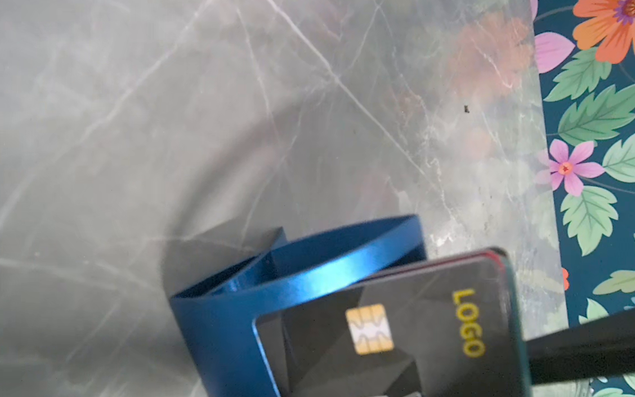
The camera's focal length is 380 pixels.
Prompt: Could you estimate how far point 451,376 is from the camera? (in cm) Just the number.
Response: 7.7

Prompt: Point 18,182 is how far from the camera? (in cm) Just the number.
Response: 6.6

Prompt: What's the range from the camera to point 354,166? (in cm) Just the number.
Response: 14.6

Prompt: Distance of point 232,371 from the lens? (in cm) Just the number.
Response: 7.9

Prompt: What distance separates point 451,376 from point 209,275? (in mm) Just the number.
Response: 60

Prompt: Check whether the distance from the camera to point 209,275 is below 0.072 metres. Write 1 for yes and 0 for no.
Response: 0

